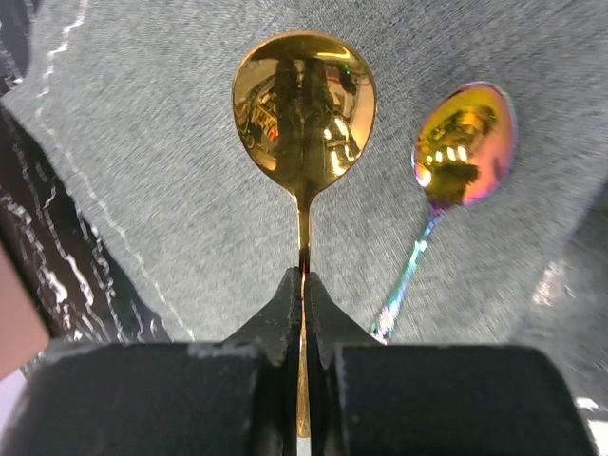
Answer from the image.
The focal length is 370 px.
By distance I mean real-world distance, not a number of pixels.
| distance point (357, 72) to point (329, 100) | 11mm |
| proximity winner point (329, 100) vs point (90, 179) | point (329, 100) |
| point (256, 260) depth estimate | 221mm |
